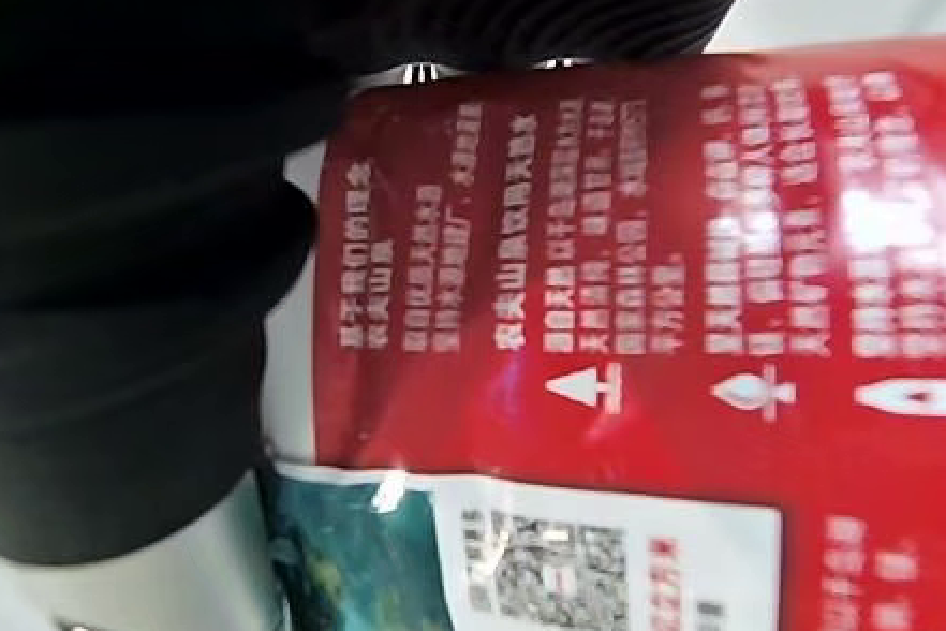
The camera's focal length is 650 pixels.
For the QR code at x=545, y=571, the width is 0.6 inches.
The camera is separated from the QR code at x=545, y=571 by 2.4 inches.
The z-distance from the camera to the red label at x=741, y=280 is 2.2 inches.
